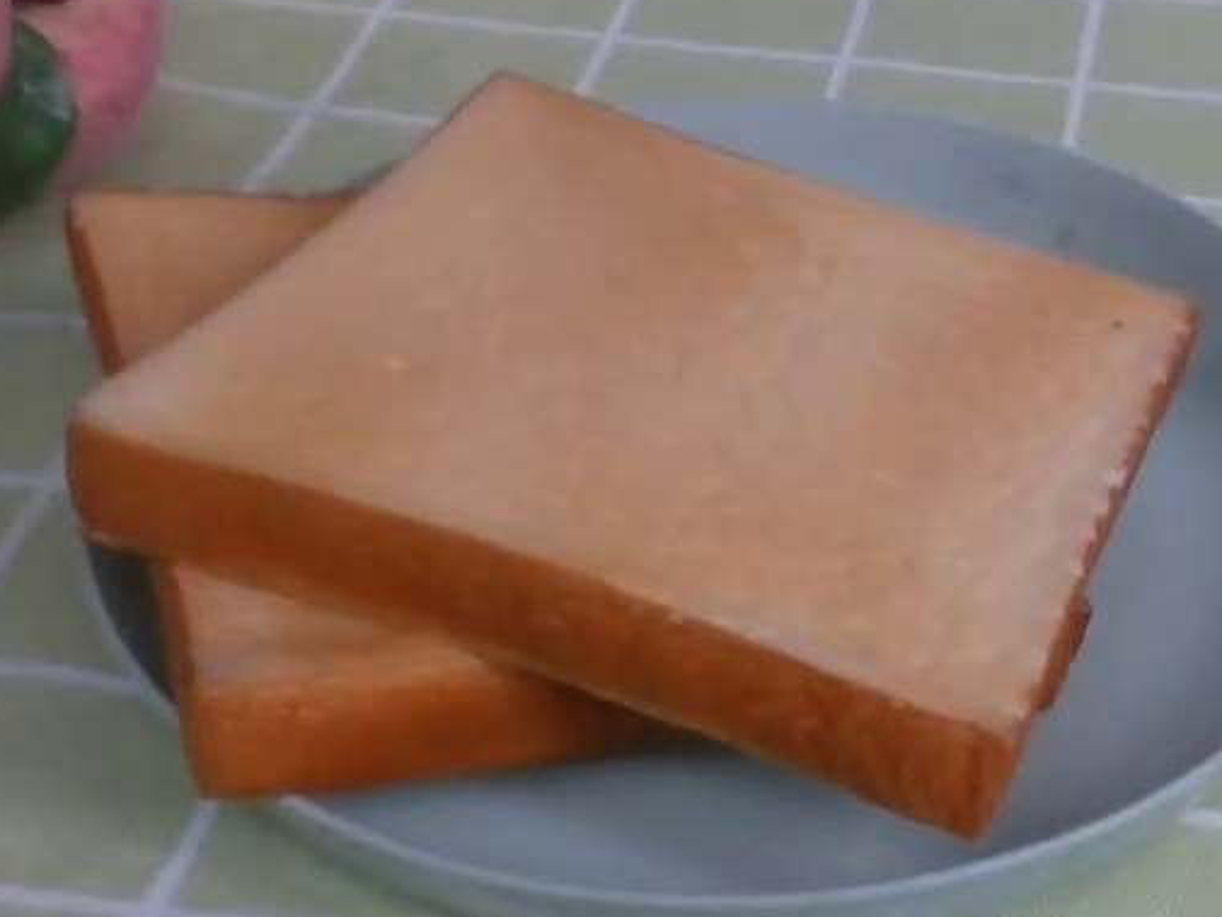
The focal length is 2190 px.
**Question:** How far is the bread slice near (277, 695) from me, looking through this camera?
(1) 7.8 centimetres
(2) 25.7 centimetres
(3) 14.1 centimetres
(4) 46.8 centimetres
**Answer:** (2) 25.7 centimetres

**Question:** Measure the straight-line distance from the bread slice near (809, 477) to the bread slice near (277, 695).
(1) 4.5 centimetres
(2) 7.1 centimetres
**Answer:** (2) 7.1 centimetres

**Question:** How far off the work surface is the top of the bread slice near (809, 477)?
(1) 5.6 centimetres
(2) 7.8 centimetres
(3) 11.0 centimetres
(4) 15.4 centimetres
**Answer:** (1) 5.6 centimetres

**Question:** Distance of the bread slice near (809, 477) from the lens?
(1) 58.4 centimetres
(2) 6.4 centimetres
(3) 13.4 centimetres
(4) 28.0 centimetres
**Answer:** (4) 28.0 centimetres

